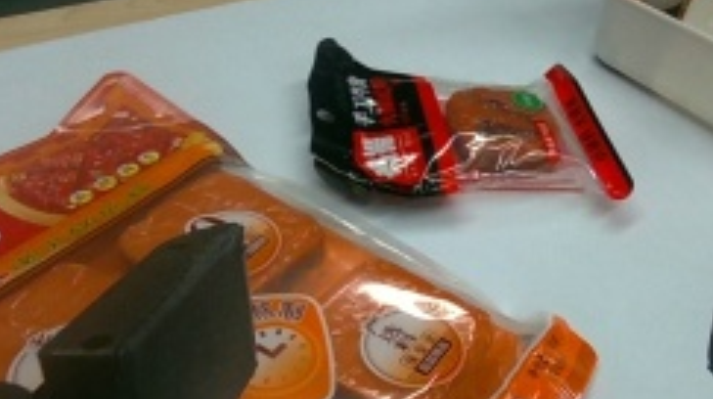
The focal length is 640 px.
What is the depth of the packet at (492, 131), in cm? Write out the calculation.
Physical size ≈ 15.1 cm
Edge pixels: (311, 111), (611, 145)
Size in pixels = √((611 − 311)² + (145 − 111)²) = 302 px
Distance = focal length × physical size / size in pixels = 640 × 15.1 / 302 = 32.0 cm
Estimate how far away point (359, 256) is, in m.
0.248
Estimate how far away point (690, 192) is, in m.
0.339
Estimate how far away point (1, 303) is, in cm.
20.7
